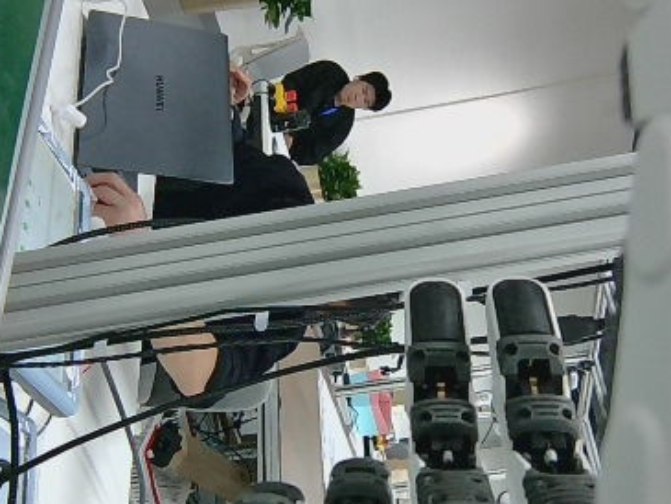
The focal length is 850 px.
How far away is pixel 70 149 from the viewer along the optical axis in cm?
118.9

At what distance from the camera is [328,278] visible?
54.2 centimetres

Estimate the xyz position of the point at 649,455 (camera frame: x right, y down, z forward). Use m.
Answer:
(0.030, 0.019, 0.079)

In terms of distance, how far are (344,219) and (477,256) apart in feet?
0.29

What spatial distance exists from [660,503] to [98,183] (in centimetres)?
114.7

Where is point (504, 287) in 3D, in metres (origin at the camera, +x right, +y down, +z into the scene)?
(0.050, 0.011, 0.249)

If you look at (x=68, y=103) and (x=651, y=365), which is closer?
(x=651, y=365)

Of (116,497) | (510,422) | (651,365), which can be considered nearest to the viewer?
(651,365)

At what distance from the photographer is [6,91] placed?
43.5 centimetres

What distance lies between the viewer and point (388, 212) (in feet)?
1.81

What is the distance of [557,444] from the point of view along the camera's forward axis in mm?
203

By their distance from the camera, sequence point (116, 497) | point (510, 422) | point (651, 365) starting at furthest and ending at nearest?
point (116, 497) > point (510, 422) > point (651, 365)

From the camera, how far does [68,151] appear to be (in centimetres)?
118.5

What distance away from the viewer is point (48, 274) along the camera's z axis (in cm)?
57.0

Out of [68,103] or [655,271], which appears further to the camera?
[68,103]

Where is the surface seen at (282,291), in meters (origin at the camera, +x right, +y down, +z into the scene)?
(-0.034, 0.025, 0.545)

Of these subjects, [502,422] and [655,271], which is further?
[502,422]

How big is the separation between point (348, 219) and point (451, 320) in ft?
1.04

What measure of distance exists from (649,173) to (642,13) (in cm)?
1.8

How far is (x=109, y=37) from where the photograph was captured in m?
1.38

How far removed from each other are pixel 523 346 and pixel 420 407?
3.4 cm

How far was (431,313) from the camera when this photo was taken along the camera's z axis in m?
0.24

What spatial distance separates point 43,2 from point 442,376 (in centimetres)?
38.7
